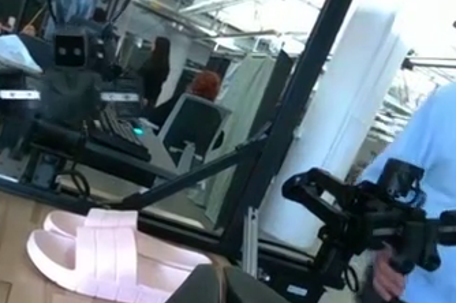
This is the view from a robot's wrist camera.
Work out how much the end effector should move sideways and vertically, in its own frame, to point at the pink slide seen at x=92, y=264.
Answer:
left: 117 millimeters and down: 192 millimeters
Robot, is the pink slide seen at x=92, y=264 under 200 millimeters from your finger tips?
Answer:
no
